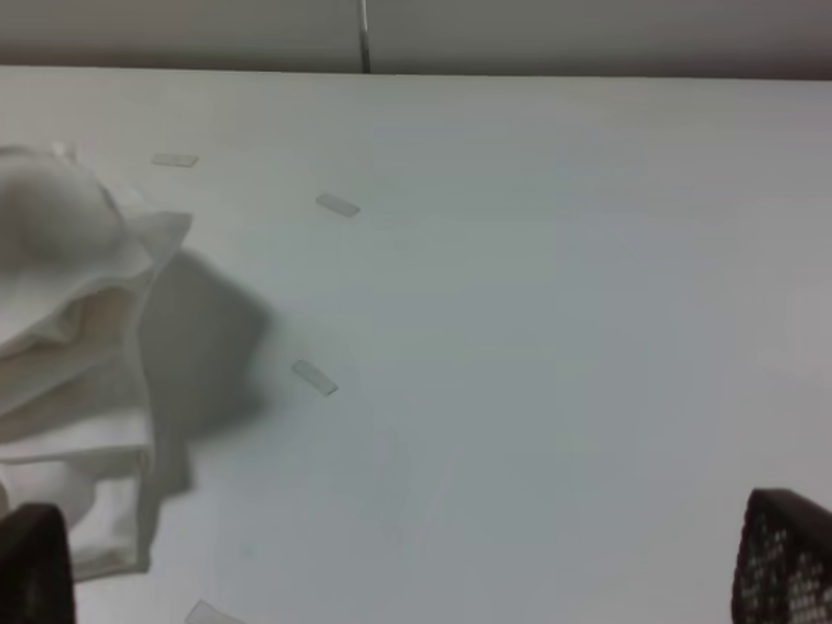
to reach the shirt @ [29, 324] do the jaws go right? Nope
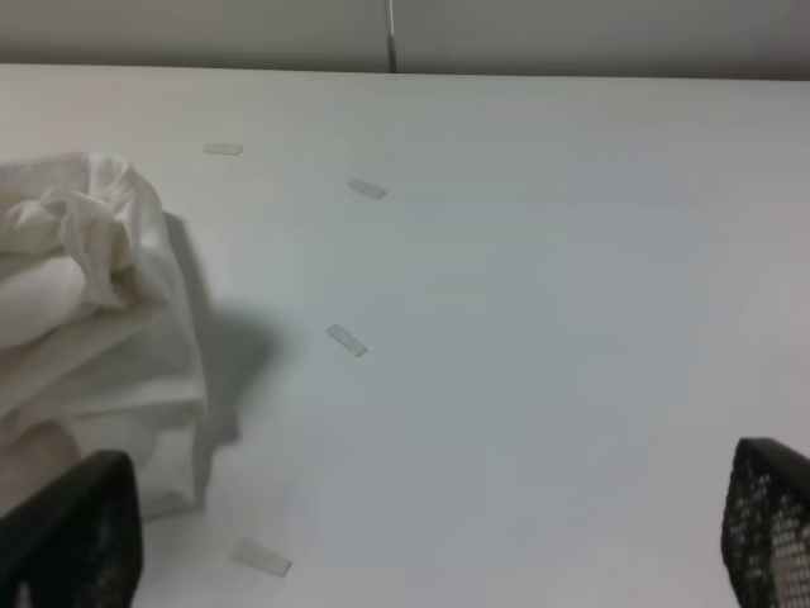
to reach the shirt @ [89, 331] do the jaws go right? Nope
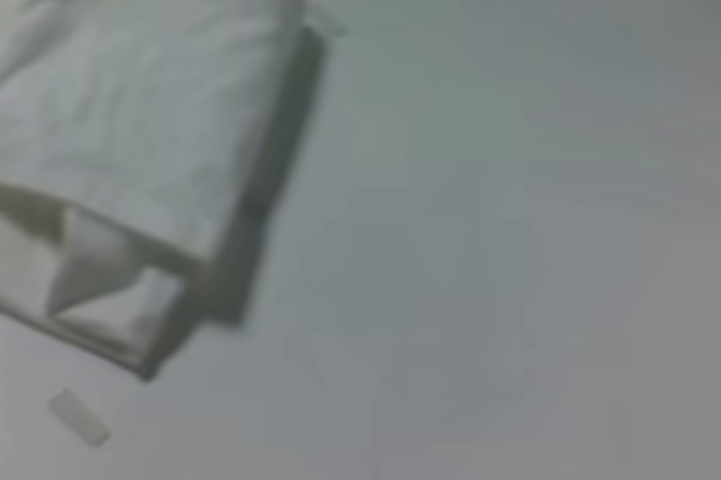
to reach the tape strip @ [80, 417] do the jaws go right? Nope
